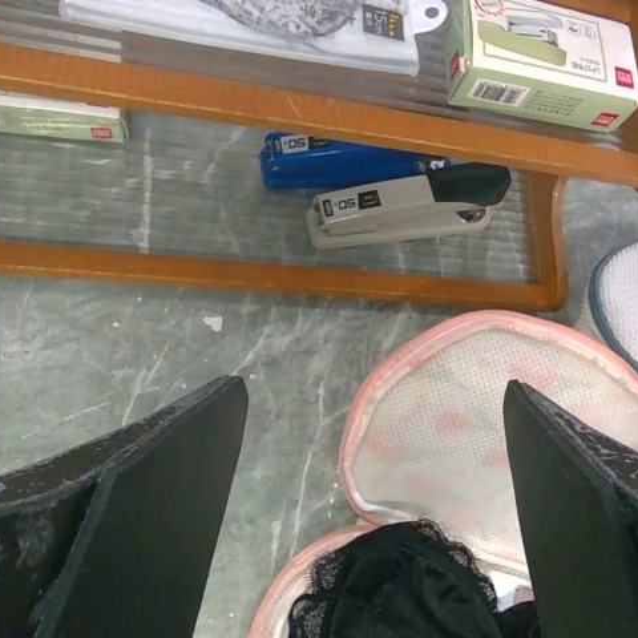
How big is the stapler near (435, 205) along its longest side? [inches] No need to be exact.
6in

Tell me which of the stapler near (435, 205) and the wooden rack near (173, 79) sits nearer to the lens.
the wooden rack

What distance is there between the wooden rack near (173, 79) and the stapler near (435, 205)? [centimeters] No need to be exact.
20cm

